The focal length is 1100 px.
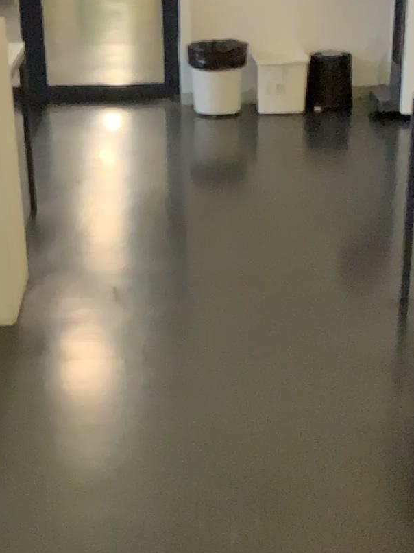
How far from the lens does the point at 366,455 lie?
2.88m

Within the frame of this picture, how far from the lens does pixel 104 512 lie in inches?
104

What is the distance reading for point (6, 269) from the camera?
12.2ft

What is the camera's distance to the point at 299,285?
4.06 m

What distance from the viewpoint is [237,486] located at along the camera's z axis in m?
2.75

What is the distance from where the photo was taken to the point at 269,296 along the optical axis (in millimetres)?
3965

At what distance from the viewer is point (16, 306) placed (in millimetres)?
3838

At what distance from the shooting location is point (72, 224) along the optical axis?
477 cm
